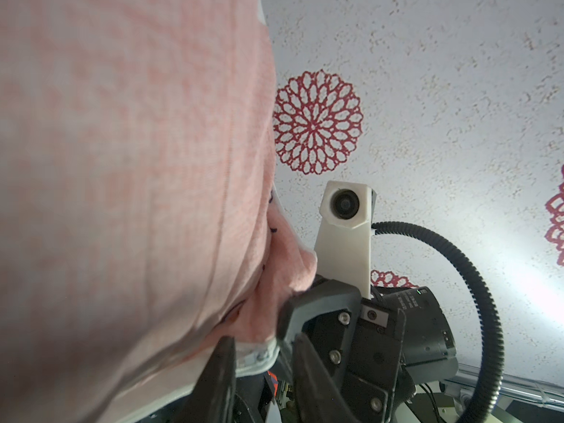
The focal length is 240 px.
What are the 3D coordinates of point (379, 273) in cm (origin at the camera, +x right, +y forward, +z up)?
(21.0, 54.1, -12.6)

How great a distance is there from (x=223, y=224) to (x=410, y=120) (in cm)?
44.4

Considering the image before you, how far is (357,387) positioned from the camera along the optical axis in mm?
148

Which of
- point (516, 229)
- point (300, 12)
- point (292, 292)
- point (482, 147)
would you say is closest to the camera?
point (292, 292)

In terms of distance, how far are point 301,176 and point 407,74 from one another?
23.6cm

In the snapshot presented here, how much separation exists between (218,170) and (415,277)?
0.573m

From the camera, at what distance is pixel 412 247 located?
0.506 metres

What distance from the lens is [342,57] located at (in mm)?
400

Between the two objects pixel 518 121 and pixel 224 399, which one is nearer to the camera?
pixel 224 399

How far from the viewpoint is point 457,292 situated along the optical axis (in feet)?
1.720

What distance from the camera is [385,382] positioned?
0.492 ft

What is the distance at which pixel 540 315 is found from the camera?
0.511 metres

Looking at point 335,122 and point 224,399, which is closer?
point 224,399

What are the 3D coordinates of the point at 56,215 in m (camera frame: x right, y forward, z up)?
(-0.037, 0.039, -0.001)

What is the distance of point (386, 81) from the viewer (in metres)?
0.402

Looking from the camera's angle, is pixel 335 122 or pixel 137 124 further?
pixel 335 122

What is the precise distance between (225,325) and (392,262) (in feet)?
1.626

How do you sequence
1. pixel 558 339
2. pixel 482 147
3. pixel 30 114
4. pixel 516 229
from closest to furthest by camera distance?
pixel 30 114 < pixel 482 147 < pixel 516 229 < pixel 558 339

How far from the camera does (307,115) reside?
17.44 inches

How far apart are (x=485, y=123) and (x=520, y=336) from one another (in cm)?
44.2

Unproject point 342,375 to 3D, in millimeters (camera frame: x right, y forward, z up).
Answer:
(36, 150, -93)

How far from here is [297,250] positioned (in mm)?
130

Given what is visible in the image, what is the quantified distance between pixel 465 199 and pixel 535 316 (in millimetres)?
292
